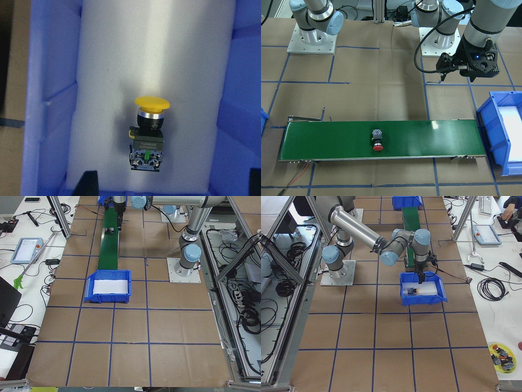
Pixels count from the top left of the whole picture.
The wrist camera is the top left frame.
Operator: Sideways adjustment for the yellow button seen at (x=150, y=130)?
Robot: Left 1.6 cm
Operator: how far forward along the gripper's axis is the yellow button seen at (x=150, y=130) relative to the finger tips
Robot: 11.3 cm
